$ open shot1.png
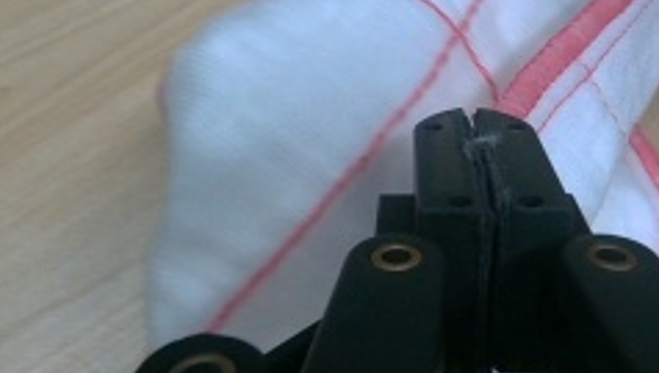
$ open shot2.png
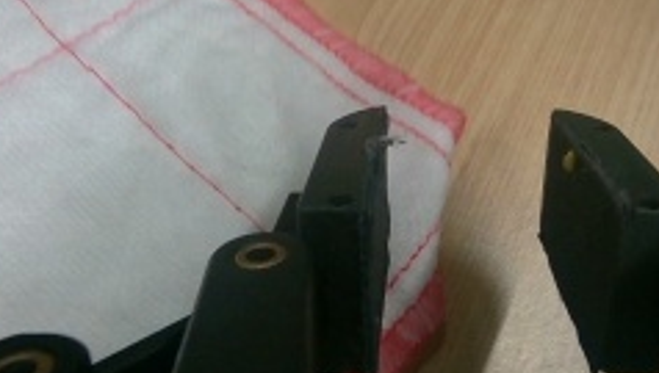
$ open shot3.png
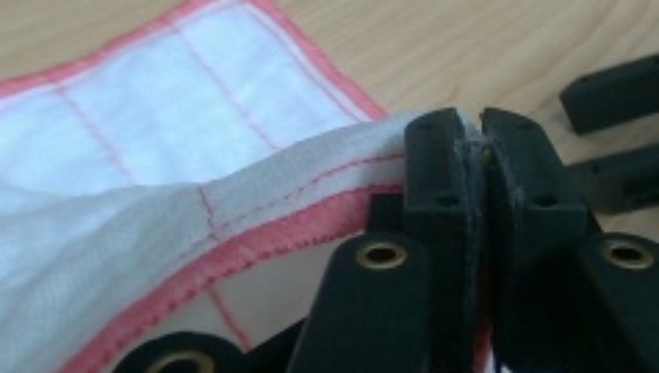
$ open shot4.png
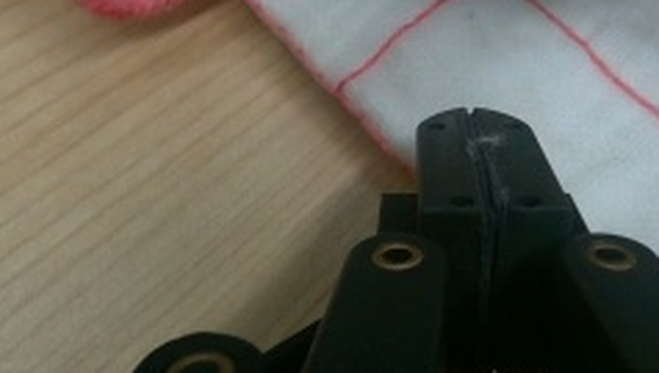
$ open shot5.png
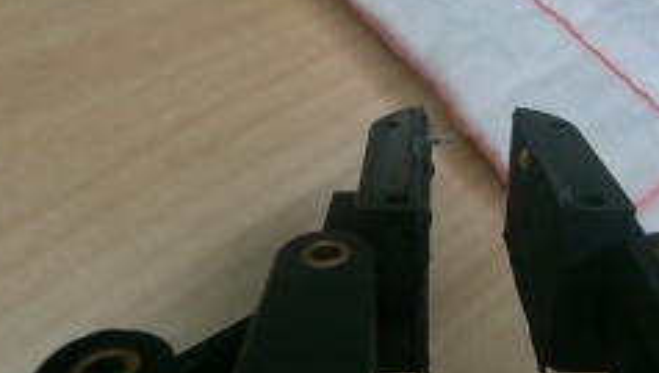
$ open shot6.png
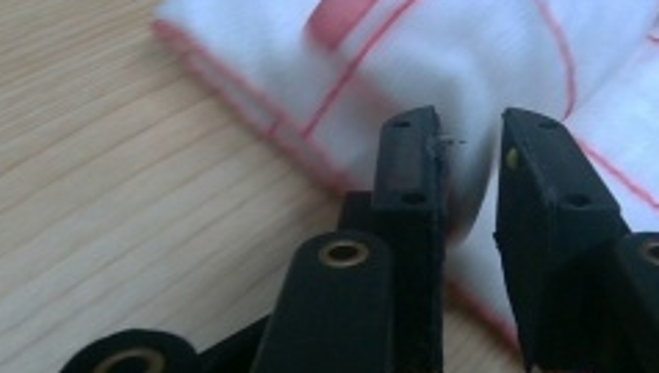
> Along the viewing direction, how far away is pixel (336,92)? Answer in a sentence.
Along the camera's viewing axis, pixel (336,92) is 12.3cm out.
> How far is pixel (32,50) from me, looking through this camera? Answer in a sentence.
Along the camera's viewing axis, pixel (32,50) is 15.4cm out.
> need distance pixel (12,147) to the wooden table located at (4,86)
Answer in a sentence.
A straight line from pixel (12,147) to the wooden table located at (4,86) would be 1.8cm long.
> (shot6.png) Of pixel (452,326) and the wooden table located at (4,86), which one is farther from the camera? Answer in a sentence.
Out of the wooden table located at (4,86) and pixel (452,326), the one further from the camera is the wooden table located at (4,86).
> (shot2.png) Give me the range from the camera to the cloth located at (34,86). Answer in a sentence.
Looking through the camera, the cloth located at (34,86) is about 13.4cm away.
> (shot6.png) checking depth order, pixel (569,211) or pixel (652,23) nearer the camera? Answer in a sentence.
Measured from the camera, the closer of pixel (569,211) and pixel (652,23) is pixel (569,211).
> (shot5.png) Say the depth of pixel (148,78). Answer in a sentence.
The distance from the camera to pixel (148,78) is 15.7cm.
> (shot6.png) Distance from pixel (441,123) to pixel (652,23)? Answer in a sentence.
distance from pixel (652,23) to pixel (441,123) is roughly 7.6cm
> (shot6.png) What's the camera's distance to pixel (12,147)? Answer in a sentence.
Pixel (12,147) is at a depth of 14.1cm.
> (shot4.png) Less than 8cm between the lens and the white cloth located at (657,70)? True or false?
False
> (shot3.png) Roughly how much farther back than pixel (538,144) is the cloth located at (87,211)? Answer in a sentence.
The difference in camera distance, the cloth located at (87,211) minus pixel (538,144), is 9.5cm.
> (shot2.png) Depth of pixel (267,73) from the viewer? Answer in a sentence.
The camera sees pixel (267,73) at a depth of 13.7cm.
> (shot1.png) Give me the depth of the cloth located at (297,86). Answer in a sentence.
The camera sees the cloth located at (297,86) at a depth of 9.8cm.
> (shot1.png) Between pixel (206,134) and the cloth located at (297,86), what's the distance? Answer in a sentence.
Measured point to point, pixel (206,134) and the cloth located at (297,86) are 1.6cm apart.
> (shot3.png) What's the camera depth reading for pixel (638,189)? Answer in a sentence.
Pixel (638,189) sits 18.7cm from the camera.
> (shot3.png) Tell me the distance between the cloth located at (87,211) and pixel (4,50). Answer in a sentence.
The vector from the cloth located at (87,211) to pixel (4,50) has a length of 7.8cm.
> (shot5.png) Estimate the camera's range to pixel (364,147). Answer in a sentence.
From the lens, pixel (364,147) is about 14.9cm away.
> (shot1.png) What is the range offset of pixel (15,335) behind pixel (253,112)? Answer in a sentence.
The additional distance from the camera to pixel (15,335), beyond pixel (253,112), is 5.2cm.
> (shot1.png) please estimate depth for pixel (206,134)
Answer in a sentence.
In camera coordinates, pixel (206,134) has a depth of 10.0cm.
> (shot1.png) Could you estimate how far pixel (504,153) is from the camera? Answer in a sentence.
Relative to the camera, pixel (504,153) sits at a depth of 8.5cm.
